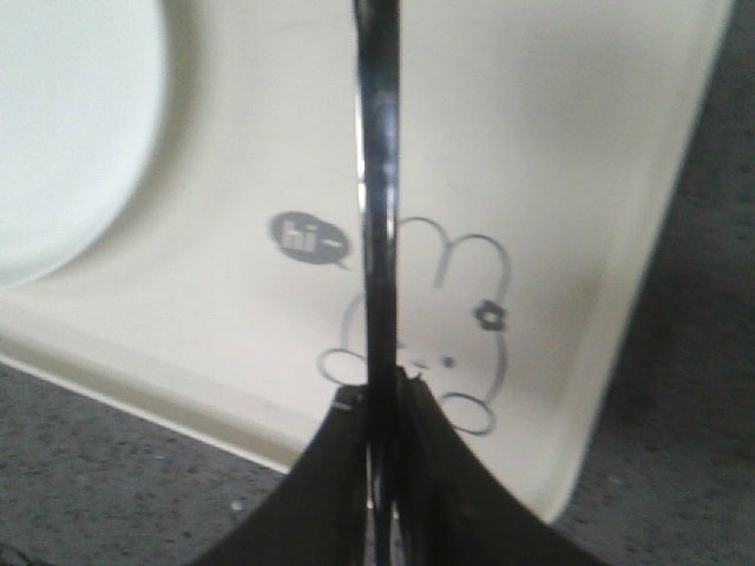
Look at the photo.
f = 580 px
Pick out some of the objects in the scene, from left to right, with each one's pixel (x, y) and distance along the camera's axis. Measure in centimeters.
- white round plate: [83, 84], 22.4 cm
- cream rectangular tray: [544, 143], 20.6 cm

